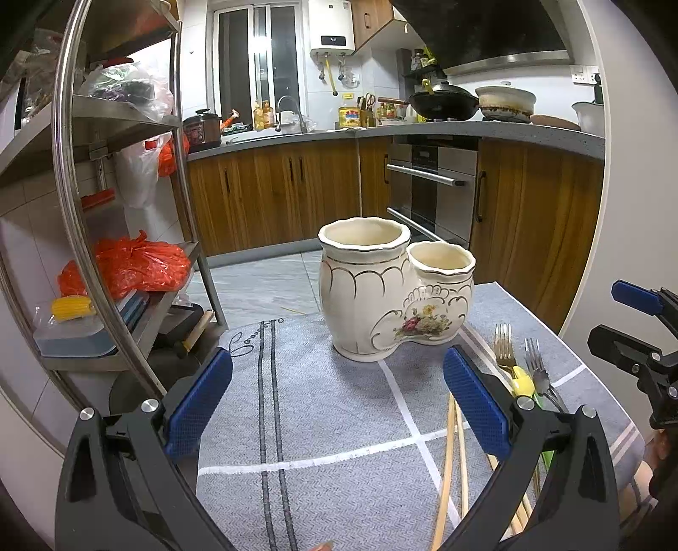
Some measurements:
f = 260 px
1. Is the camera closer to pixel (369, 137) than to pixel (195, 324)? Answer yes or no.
no
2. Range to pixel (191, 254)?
70 centimeters
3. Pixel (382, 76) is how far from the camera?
154 centimeters
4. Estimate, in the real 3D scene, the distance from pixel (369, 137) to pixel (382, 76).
80 centimeters
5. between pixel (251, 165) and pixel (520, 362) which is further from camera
pixel (251, 165)
